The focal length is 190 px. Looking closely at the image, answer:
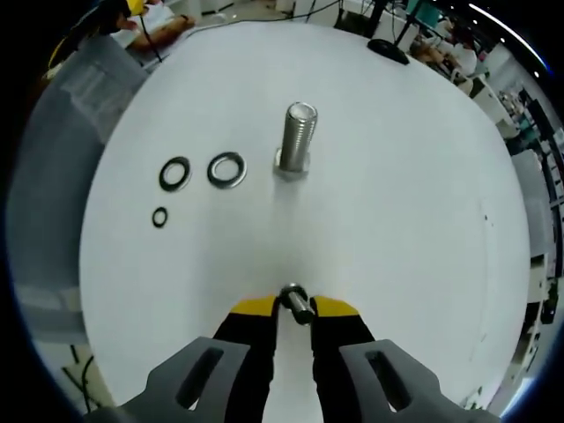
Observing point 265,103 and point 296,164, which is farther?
point 265,103

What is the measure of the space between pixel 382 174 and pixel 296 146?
4.02 inches

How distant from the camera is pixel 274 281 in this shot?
0.440ft

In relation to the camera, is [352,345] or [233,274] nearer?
[352,345]

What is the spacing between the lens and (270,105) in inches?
6.93

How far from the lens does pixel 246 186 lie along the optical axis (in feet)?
0.494

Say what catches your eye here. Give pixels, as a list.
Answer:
- small bolt (299, 304)

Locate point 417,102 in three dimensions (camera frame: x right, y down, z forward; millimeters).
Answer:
(220, -192, 216)

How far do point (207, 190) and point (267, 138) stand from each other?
0.072 meters

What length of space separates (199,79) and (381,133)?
0.245m

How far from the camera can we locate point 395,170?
0.170 meters

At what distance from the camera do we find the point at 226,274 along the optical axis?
0.434 ft

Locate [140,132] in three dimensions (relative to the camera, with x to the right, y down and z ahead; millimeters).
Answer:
(-177, -101, 157)

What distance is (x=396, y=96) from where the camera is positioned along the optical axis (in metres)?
0.209

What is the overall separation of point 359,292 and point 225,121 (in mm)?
203

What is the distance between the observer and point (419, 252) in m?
0.151

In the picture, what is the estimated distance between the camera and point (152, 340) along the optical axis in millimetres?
108
